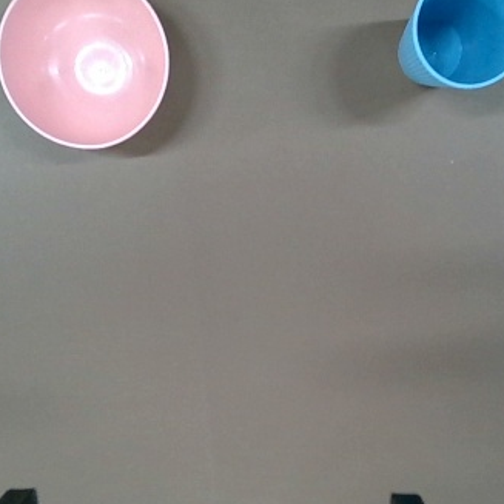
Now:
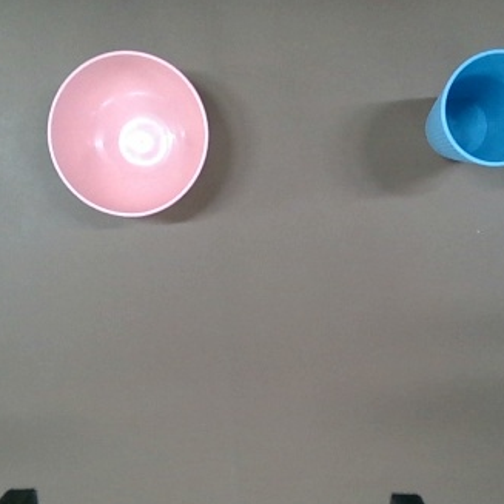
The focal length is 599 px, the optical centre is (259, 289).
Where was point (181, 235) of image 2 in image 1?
[144, 168]
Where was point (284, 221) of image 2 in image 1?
[252, 152]
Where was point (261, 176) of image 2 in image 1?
[227, 105]
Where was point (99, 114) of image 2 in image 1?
[52, 39]
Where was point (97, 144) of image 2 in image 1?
[52, 71]
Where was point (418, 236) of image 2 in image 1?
[390, 167]
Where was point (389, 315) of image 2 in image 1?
[361, 249]
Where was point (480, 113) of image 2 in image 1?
[454, 35]
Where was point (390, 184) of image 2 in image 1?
[362, 112]
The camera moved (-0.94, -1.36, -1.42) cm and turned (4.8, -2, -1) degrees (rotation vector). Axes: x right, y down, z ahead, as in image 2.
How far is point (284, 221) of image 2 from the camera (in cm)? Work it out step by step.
Same point in image 1: (252, 152)
Lens distortion: small
Without the rotation = (252, 152) rotated by (-4.8, 2, 1) degrees = (275, 204)
Parallax in y = 204 - 221 = -17 px
Pixels from centre = 204 - 289 = -85 px
Depth = (focal length · move down - pixels from centre · move ahead) / parallax = (599 · (-1.36) - (-85) · (-1.42)) / (-17) = (-814.64 - 120.7) / (-17) = -935.34 / (-17) = 55.0 cm
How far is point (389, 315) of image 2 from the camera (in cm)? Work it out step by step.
Same point in image 1: (361, 249)
Lens distortion: small
Without the rotation = (361, 249) rotated by (-4.8, 2, 1) degrees = (383, 301)
Parallax in y = 301 - 315 = -14 px
Pixels from centre = 301 - 289 = 12 px
Depth = (focal length · move down - pixels from centre · move ahead) / parallax = (599 · (-1.36) - 12 · (-1.42)) / (-14) = (-814.64 - (-17.04)) / (-14) = -797.6 / (-14) = 57.0 cm
